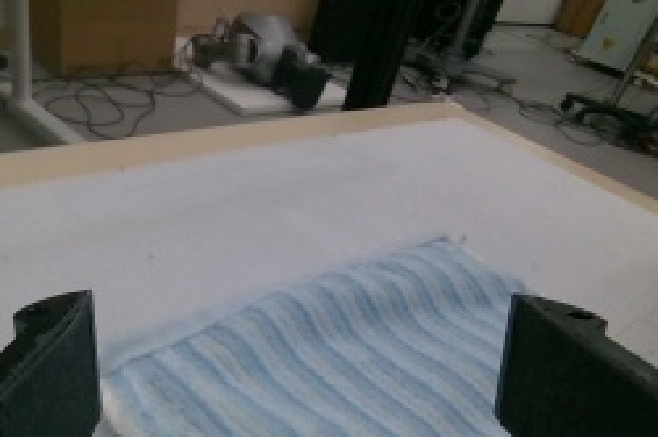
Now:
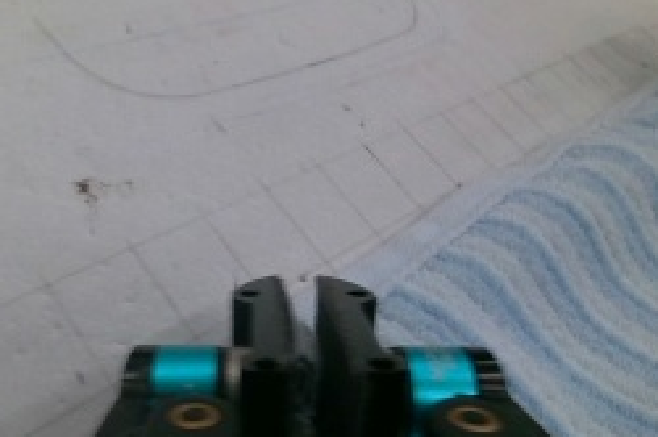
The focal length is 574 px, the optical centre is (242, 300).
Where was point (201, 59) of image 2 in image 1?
[309, 428]
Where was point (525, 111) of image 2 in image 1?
hidden
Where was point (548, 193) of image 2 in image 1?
out of view
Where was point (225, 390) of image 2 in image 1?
on the gripper
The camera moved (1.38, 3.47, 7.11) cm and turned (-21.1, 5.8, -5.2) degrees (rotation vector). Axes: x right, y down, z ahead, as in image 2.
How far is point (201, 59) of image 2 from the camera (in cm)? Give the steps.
In image 1: (309, 428)
Lens distortion: small
Without the rotation = (309, 428) rotated by (21.1, -5.8, 5.2) degrees = (247, 217)
Parallax in y = 217 - 59 = 158 px
Pixels from centre = 217 - 300 = -83 px
Depth = (focal length * move down - pixels from centre * move ahead) / parallax = (574 * 3.47 - (-83) * 7.11) / 158 = (1991.78 - (-590.13)) / 158 = 2581.91 / 158 = 16.3 cm
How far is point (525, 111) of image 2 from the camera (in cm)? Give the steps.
In image 1: hidden, so can't triangulate
Estimated depth ≈ 20.5 cm
